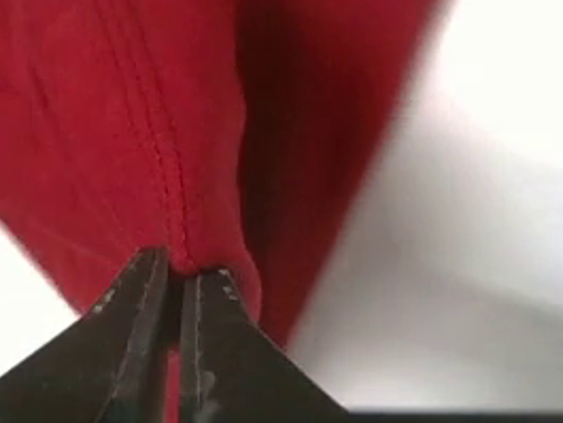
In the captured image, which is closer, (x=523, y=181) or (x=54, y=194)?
(x=523, y=181)

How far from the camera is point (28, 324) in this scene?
13.14 inches

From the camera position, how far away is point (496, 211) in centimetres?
20.9

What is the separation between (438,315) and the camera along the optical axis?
0.225m

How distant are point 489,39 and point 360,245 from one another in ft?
0.218

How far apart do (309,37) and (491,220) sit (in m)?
0.066

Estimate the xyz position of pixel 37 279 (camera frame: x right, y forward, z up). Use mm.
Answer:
(-97, 323, -27)

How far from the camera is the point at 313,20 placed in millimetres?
218

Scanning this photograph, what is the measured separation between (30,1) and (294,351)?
0.128m

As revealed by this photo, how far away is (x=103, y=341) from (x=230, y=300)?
0.023m

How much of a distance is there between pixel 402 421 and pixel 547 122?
0.173 m

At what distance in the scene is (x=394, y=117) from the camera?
216mm

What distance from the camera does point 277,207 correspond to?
235 millimetres

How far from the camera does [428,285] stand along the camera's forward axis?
22.5cm

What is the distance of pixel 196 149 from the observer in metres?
0.162

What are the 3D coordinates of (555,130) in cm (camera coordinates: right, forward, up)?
(6.3, 19.6, 1.9)

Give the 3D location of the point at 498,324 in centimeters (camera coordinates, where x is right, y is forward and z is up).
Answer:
(5.4, 21.6, -2.8)

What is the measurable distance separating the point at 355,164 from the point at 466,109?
0.033 m

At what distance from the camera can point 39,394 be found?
0.081 m
